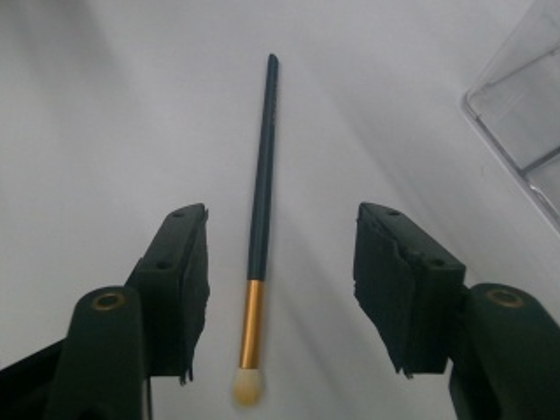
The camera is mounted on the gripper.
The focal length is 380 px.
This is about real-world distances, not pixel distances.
Query: How far from point (550, 291) is point (261, 119)? Tell me briefly.
Result: Just about 14.0 cm.
Query: Please tell me whether point (121, 70) or point (140, 308) is farther from the camera. Tell me briefly.
Result: Point (121, 70) is further.
Query: Along the viewing direction, how far away is the brush seen at (258, 254)? Tell me briefly.
Result: Depth: 16.2 cm.
